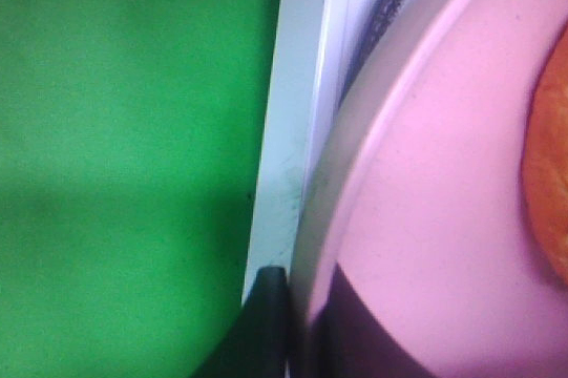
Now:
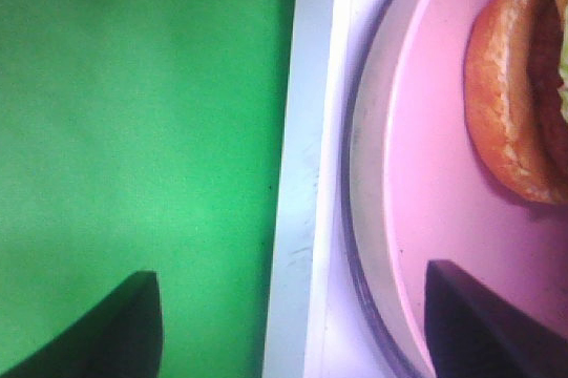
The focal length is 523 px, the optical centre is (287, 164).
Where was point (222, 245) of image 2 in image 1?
[180, 263]
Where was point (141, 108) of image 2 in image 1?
[80, 97]
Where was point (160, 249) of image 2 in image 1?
[100, 268]
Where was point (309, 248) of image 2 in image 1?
hidden
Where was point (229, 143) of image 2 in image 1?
[194, 142]
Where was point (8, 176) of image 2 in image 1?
out of view
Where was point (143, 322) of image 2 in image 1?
on the gripper
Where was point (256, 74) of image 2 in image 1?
[233, 59]
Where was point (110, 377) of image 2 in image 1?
on the gripper
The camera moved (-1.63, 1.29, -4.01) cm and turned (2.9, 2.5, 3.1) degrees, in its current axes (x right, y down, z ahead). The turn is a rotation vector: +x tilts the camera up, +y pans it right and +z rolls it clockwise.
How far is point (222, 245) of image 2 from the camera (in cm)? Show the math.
In image 1: (180, 263)
Lens distortion: small
Without the rotation = (180, 263) rotated by (-2.9, -2.5, -3.1) degrees = (161, 298)
Shift in x = 161 - 222 = -61 px
Pixels from centre = 161 - 287 = -126 px
Depth = (focal length * move right - pixels from centre * move ahead) / shift = (523 * (-1.63) - (-126) * (-4.01)) / (-61) = (-852.49 - 505.26) / (-61) = -1357.75 / (-61) = 22.3 cm
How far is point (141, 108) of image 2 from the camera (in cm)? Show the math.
In image 1: (80, 97)
Lens distortion: small
Without the rotation = (80, 97) rotated by (-2.9, -2.5, -3.1) degrees = (52, 135)
Shift in x = 52 - 141 = -89 px
Pixels from centre = 52 - 287 = -235 px
Depth = (focal length * move right - pixels from centre * move ahead) / shift = (523 * (-1.63) - (-235) * (-4.01)) / (-89) = (-852.49 - 942.35) / (-89) = -1794.84 / (-89) = 20.2 cm
